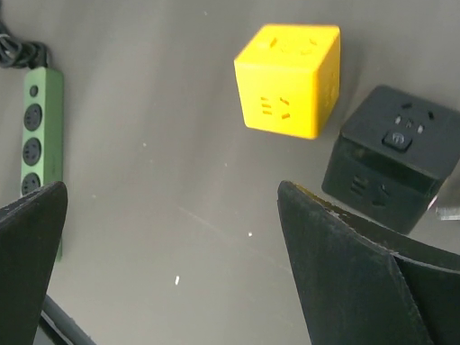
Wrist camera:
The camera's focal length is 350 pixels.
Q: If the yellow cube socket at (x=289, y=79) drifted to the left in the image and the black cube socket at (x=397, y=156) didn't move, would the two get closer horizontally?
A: No
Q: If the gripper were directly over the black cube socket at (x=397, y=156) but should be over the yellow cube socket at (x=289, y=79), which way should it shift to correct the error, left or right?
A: Left
